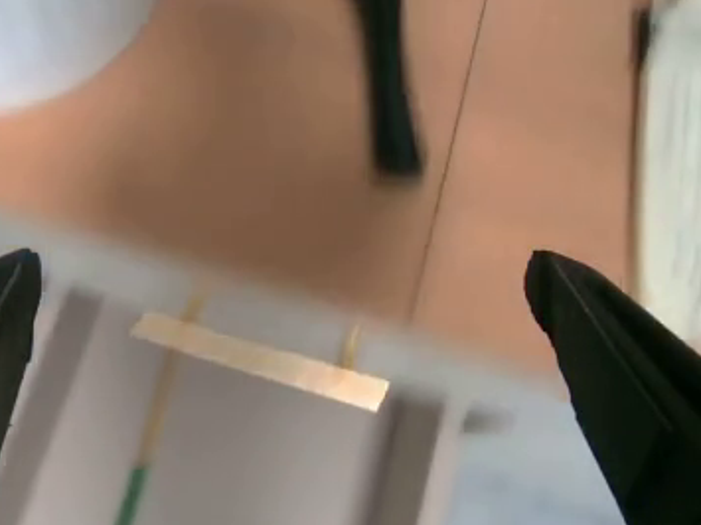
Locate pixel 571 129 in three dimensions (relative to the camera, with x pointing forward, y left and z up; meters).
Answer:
(0.308, -0.096, 0.059)

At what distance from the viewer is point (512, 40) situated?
316 millimetres

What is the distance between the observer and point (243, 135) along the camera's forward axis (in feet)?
0.889

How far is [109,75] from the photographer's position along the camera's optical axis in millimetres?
266

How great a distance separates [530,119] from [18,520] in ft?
1.711

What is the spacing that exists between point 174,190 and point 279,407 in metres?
0.379

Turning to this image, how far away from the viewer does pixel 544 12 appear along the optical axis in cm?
32.7

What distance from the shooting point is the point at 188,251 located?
0.248 m

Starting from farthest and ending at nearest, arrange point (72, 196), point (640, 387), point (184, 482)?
1. point (184, 482)
2. point (72, 196)
3. point (640, 387)

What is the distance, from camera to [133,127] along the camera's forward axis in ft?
0.855

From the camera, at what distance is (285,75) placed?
28.6cm

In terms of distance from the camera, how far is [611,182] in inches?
11.99

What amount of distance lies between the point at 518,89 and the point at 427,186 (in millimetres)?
67

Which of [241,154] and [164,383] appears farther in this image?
[164,383]

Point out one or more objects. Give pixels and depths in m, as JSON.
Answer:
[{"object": "spoon", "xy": [380, 48], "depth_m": 0.277}, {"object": "knife", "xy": [696, 147], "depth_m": 0.312}]

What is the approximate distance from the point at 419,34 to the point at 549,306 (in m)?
0.215

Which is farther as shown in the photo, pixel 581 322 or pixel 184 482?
pixel 184 482

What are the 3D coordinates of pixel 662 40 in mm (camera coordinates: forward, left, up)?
(326, -140, 102)
